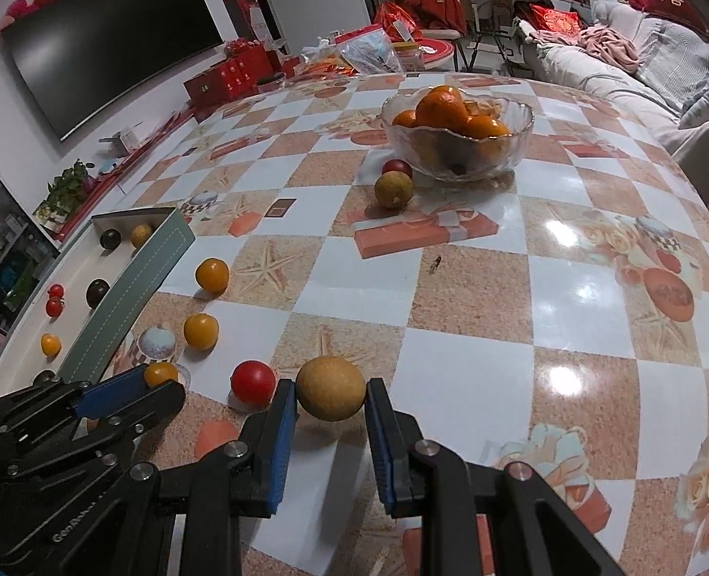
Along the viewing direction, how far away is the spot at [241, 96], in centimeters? Estimated at 193.5 cm.
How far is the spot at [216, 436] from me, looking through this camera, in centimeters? It's 13.7 cm away.
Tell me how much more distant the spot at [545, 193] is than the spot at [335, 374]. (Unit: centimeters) 9.5 cm behind.
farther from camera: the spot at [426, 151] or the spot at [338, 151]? Probably the spot at [338, 151].
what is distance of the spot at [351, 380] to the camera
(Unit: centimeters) 10.9 cm or so.
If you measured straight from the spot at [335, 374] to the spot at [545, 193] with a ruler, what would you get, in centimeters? The distance is about 20.9 cm.
